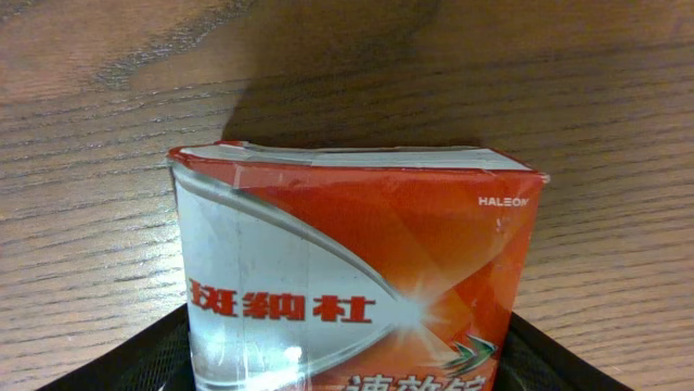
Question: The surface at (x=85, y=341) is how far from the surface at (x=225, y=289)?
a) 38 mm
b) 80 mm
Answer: b

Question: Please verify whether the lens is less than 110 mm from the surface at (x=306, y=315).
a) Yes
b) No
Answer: a

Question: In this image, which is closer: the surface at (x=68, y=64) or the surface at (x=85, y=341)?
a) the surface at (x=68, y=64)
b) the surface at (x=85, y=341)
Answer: a

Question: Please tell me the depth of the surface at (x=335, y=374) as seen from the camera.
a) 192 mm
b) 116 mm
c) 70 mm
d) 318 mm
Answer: c

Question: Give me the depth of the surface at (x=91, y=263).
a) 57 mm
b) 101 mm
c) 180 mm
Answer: b

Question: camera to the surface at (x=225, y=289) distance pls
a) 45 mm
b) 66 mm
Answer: b

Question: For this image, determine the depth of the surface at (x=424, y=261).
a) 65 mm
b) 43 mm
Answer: a

